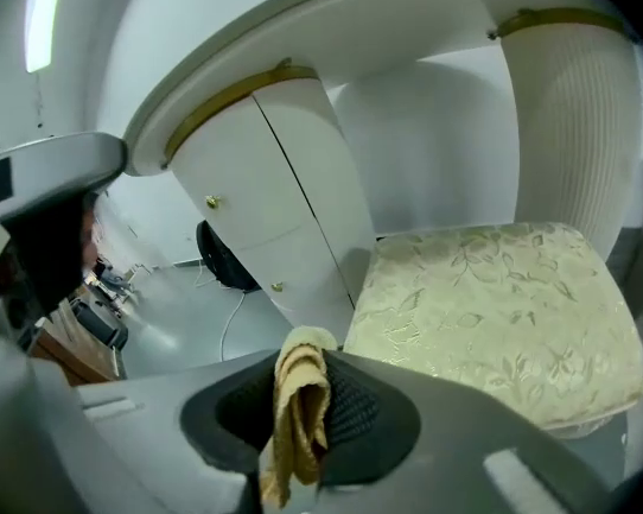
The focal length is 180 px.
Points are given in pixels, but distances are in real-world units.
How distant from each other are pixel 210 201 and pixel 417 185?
2.296 feet

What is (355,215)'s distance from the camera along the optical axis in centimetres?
39.5

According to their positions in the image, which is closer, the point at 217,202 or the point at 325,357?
the point at 325,357

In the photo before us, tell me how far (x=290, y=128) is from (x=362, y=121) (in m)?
0.466

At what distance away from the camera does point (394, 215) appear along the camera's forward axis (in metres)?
0.759

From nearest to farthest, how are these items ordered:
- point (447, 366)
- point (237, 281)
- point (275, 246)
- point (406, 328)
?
point (447, 366) < point (406, 328) < point (275, 246) < point (237, 281)

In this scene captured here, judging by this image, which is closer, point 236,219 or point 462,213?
point 236,219

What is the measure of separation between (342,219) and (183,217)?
155.0 cm

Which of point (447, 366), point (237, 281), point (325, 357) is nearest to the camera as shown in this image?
point (325, 357)

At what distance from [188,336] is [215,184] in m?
1.315

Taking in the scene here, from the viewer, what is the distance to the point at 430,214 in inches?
27.46

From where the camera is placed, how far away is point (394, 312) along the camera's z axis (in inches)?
6.98

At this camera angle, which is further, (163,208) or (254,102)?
(163,208)

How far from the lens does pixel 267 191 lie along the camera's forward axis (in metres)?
0.269

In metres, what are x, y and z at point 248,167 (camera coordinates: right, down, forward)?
(-0.108, -0.137, 0.243)

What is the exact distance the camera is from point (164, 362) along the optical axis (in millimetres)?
907

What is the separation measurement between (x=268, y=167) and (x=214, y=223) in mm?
152

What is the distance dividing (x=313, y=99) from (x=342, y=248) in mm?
288

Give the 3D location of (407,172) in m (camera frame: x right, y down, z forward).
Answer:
(0.329, -0.317, 0.623)

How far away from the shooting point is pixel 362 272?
0.446 metres

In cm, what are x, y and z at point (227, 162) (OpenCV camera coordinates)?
(-13.9, -14.6, 23.2)

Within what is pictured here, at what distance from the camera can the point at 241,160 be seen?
0.772 ft

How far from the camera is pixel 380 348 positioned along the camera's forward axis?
155 mm
